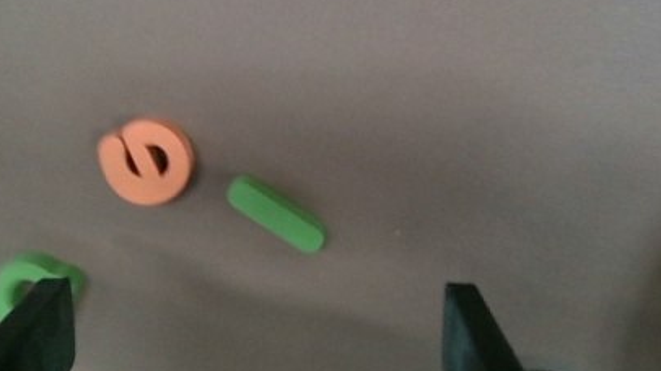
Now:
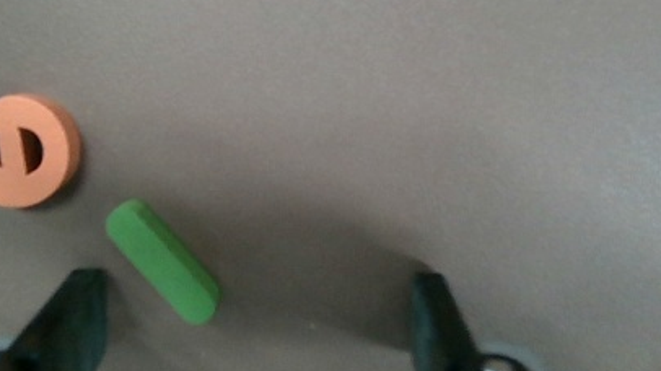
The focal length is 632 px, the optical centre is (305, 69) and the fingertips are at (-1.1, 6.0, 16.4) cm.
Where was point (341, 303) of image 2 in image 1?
[415, 212]
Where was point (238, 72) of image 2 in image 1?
[293, 60]
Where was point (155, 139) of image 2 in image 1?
[245, 126]
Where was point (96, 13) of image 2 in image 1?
[176, 45]
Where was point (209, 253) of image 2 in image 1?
[309, 199]
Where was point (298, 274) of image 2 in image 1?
[378, 198]
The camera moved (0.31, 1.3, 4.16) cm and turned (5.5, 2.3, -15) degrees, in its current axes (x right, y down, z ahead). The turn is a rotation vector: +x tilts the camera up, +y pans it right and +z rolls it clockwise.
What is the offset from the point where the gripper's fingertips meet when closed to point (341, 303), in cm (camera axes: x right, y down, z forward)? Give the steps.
In image 1: (415, 212)
Lens distortion: small
Without the rotation = (415, 212) rotated by (-5.5, -2.3, 15) degrees = (342, 297)
Shift in y = 297 - 303 = -6 px, too small to triangulate
Depth ≈ 15.0 cm
Right of the camera = (x - centre x) × depth / focal length = (341 - 305) × 15.0 / 632 = 0.9 cm
Down from the camera = (y - centre y) × depth / focal length = (303 - 69) × 15.0 / 632 = 5.6 cm
From the fingertips = (right, down, depth) - fingertips = (0.9, 5.6, 15.0) - (-1.1, 6.0, 16.4) = (2.0, -0.4, -1.4) cm
Would the fingertips close on that exact spot? yes
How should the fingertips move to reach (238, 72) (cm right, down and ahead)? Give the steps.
In image 1: (293, 60)
Lens distortion: small
Without the rotation = (293, 60) rotated by (-5.5, -2.3, 15) degrees = (263, 114)
Shift in y = 114 - 72 = 42 px
Pixels from centre = 114 - 69 = 45 px
Depth = (focal length × move down - pixels from centre × move ahead) / shift = (632 × 1.3 - 45 × 4.16) / 42 = (821.6 - 187.2) / 42 = 634.4 / 42 = 15.1 cm
Right of the camera = (x - centre x) × depth / focal length = (238 - 305) × 15.1 / 632 = -1.6 cm
Down from the camera = (y - centre y) × depth / focal length = (72 - 69) × 15.1 / 632 = 0.1 cm
From the fingertips = (right, down, depth) - fingertips = (-1.6, 0.1, 15.1) - (-1.1, 6.0, 16.4) = (-0.5, -5.9, -1.3) cm
Would the fingertips close on that exact spot? no
